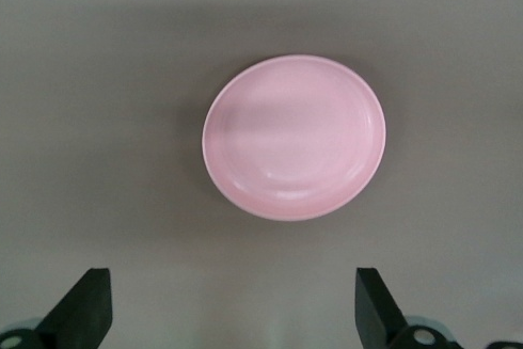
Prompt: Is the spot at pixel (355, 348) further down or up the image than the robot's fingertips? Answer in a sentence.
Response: The spot at pixel (355, 348) is further down in the image.

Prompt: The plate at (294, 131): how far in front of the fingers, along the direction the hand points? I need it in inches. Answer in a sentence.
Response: Projected onto the approach axis, the distance from the fingertips to the plate at (294, 131) comes to 12.0 inches.

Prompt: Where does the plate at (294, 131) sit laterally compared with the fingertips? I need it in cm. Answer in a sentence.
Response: The arm's lateral step to align the jaws with the plate at (294, 131) is 4.7 centimetres to the right.

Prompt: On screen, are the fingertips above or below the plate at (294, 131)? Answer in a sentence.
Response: The fingertips appear below the plate at (294, 131) in the 2D image.

